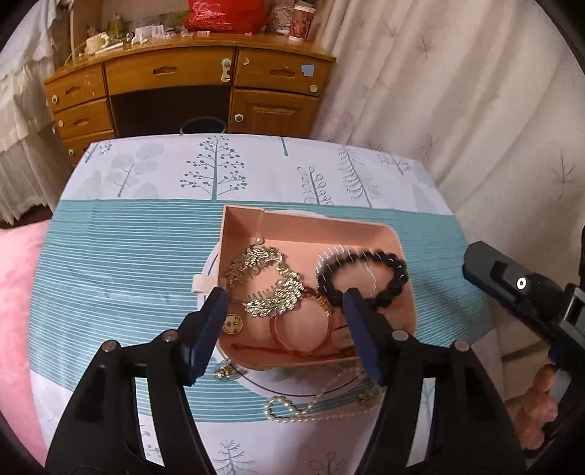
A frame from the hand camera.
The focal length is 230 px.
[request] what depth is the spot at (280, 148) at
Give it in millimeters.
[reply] Estimated at 347 millimeters.
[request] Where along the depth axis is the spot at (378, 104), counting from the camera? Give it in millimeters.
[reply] About 519 millimeters from the camera.
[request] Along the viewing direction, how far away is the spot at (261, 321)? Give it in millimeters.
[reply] Close to 196 millimeters.
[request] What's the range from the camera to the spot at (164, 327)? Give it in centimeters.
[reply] Looks like 17.2 centimeters.
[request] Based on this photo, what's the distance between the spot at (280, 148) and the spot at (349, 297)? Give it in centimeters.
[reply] I'd say 29.6 centimeters.
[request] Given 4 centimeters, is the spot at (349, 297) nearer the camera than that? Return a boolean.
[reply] false
